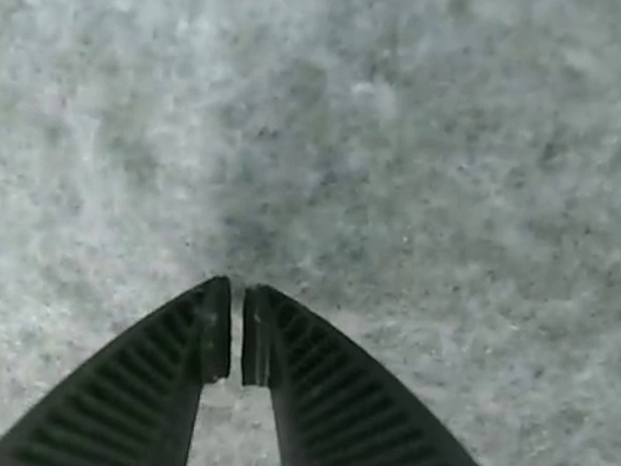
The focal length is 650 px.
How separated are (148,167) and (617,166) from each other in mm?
83

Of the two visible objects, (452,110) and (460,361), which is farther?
(460,361)

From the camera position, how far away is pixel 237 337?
13.1cm

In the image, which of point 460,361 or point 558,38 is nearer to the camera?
point 558,38

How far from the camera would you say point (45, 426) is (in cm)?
8.7

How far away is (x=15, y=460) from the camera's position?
0.267 ft

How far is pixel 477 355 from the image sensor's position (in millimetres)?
135

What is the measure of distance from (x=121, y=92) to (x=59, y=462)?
59 mm

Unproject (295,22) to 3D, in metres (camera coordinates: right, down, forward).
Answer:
(-0.002, -0.035, 0.106)

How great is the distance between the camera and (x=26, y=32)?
105mm

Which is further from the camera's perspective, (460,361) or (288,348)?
(460,361)

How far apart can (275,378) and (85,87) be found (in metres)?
0.059

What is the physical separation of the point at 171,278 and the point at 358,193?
39mm

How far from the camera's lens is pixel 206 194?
118mm

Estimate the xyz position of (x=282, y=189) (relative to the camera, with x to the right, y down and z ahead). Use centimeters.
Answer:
(-0.5, -0.8, 11.8)

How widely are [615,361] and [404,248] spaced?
5.0cm

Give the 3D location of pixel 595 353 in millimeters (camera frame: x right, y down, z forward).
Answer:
(56, 23, 135)

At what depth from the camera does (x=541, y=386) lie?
13.8cm

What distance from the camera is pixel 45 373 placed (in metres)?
0.133

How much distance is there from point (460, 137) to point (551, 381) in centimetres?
5.6

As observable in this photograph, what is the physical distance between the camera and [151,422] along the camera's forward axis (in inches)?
3.61
